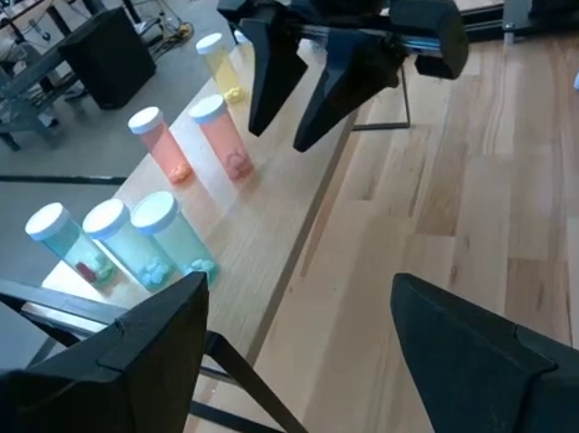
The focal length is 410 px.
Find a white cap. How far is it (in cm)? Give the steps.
Pixel: (157, 210)
Opposite edges: (136, 227), (174, 199)
Apparent span = √((174 - 136)² + (227 - 199)²) = 47 px
Physical span ≈ 2.6 cm
Depth = focal length × physical span / apparent span = 410 × 2.6 / 47 = 22.7 cm
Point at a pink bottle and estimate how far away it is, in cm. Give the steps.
Pixel: (209, 113)
Opposite edges: (203, 100), (248, 173)
Apparent span = √((248 - 203)² + (173 - 100)²) = 86 px
Physical span ≈ 6.4 cm
Depth = focal length × physical span / apparent span = 410 × 6.4 / 86 = 30.5 cm
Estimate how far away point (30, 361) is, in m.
1.700
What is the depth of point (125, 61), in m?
3.276
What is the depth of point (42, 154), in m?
3.150
